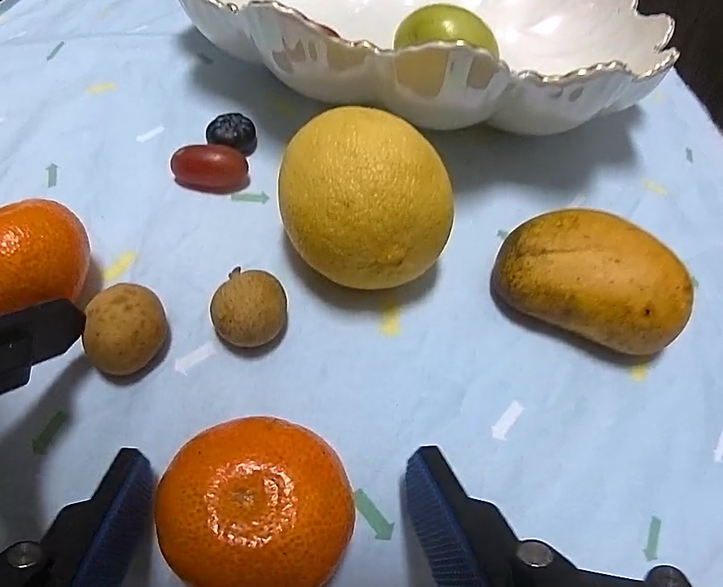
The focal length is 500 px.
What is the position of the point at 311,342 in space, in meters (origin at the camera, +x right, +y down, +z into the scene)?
(-0.015, 0.015, 0.151)

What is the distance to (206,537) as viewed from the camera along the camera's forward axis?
86 millimetres

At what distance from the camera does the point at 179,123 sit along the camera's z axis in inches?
8.09

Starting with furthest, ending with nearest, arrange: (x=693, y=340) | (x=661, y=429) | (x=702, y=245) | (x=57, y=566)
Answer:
(x=702, y=245) > (x=693, y=340) > (x=661, y=429) > (x=57, y=566)

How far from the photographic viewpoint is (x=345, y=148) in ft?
0.438

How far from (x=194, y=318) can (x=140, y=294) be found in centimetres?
2.2

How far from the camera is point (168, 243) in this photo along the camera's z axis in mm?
167

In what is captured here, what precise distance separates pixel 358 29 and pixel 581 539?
0.909 ft

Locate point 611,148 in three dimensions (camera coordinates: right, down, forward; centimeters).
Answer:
(13.6, -7.8, 23.6)

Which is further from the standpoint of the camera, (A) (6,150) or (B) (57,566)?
(A) (6,150)

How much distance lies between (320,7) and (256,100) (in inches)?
4.51

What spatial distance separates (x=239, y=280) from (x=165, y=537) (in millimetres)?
76

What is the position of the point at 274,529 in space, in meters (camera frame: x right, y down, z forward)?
(-0.016, 0.046, 0.088)

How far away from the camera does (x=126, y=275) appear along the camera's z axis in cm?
15.7

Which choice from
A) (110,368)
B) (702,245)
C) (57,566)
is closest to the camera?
(57,566)

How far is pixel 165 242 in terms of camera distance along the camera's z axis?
0.549 ft

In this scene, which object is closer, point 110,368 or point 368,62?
point 110,368

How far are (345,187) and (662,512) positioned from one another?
0.144 m

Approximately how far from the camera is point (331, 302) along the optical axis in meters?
0.160

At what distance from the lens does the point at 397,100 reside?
17.7 cm

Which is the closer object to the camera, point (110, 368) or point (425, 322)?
point (110, 368)

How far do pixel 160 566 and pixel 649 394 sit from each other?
16.7cm

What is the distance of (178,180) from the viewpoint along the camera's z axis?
0.609ft
